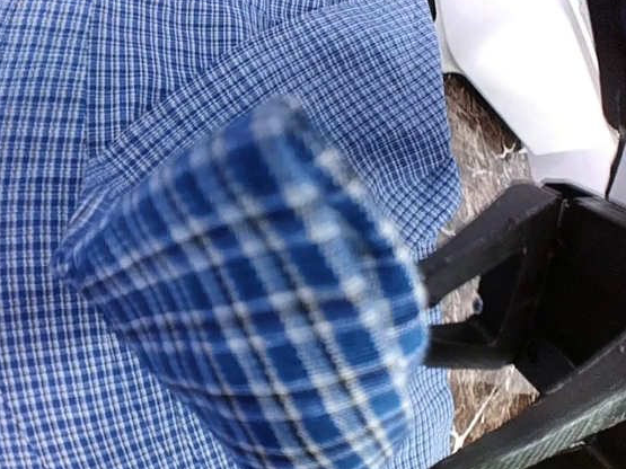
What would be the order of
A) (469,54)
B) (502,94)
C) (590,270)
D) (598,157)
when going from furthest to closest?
(598,157) → (502,94) → (469,54) → (590,270)

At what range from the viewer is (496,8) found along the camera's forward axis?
315 millimetres

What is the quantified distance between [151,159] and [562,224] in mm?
169

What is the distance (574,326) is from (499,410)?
362mm

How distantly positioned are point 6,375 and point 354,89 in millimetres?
242

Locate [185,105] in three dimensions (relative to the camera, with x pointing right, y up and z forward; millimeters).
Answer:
(-62, 63, 175)

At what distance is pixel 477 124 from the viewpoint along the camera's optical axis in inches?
17.33

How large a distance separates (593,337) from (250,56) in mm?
211

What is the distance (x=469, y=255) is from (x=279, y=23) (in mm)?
199

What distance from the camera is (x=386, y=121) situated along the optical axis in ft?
0.808

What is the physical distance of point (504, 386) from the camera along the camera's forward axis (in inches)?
16.24

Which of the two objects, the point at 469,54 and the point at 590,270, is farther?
the point at 469,54

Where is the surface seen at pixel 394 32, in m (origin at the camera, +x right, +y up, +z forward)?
(0.061, 0.150, 0.257)

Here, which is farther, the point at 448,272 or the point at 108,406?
the point at 108,406

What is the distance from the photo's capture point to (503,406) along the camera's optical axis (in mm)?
408

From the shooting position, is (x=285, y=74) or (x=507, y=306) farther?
(x=285, y=74)

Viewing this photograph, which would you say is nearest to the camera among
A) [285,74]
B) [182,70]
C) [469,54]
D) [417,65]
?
[182,70]

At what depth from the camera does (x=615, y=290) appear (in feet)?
0.303

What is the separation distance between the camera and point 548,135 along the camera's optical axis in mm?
467

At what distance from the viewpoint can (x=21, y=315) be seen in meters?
0.117

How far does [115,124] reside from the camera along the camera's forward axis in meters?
0.152

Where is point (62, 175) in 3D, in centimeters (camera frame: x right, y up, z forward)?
(-10.2, 2.4, 13.4)

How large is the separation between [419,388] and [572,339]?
0.607 feet
